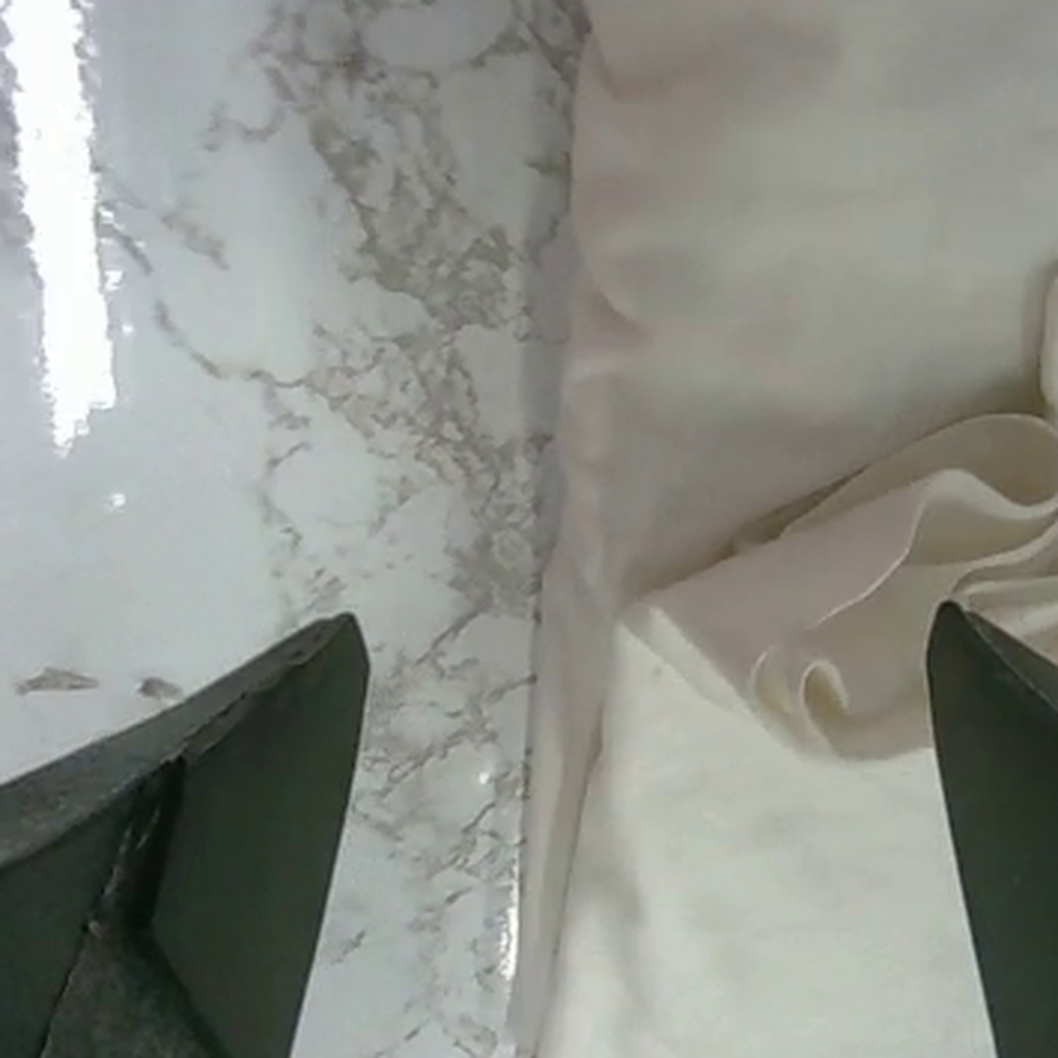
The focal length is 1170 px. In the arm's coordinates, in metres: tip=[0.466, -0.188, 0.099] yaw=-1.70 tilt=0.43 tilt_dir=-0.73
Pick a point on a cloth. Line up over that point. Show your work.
Cloth: at (1026, 105)
Where the gripper would land: (530, 361)
Offset right in the picture ≈ 0.075 m
Offset up in the picture ≈ 0.051 m
Picture right, in the arm's axes = (cos(yaw), sin(yaw)) = (cos(-1.70), sin(-1.70)) = (-0.129, -0.992)
Picture up, in the arm's axes = (-sin(yaw), cos(yaw)) = (0.992, -0.129)
Move = offset right · picture right + offset up · picture up = 0.075 · (-0.129, -0.992) + 0.051 · (0.992, -0.129) = (0.041, -0.081) m
Goal = tip + move = (0.466, -0.188) + (0.041, -0.081) = (0.507, -0.269) m
Length of the move = √(0.041² + (-0.081)²) = 0.091 m
Lined up already (within 0.02 m)? 0.091 ≥ 0.02, so no
